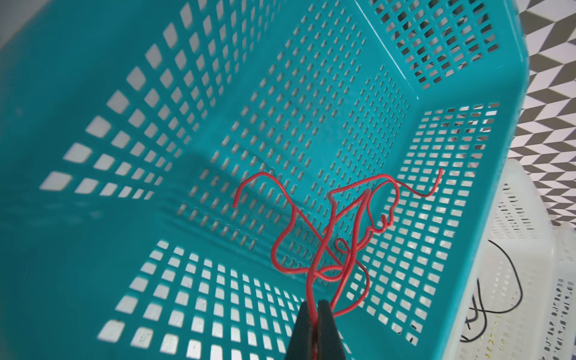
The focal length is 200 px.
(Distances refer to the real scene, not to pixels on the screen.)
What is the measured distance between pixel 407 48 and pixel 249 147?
9.66 inches

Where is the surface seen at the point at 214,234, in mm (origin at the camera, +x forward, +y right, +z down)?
(186, -87, 35)

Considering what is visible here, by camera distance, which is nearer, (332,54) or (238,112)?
(238,112)

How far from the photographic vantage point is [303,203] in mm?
233

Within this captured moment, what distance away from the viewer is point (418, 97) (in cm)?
30.7

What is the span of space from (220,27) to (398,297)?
26.9cm

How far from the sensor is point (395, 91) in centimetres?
29.5

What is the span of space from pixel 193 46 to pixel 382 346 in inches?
10.68

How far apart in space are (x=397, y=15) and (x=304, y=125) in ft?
0.55

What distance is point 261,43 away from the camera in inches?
7.49

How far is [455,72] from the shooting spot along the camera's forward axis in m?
0.26

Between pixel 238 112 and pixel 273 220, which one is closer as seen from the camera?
pixel 238 112

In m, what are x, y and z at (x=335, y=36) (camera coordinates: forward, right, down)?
(0.241, 0.033, -0.178)

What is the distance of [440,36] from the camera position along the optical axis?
239mm

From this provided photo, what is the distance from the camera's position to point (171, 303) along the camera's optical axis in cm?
12.1

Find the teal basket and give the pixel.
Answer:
[93, 78]

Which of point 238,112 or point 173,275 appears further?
point 238,112

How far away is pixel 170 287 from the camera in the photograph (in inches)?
5.05
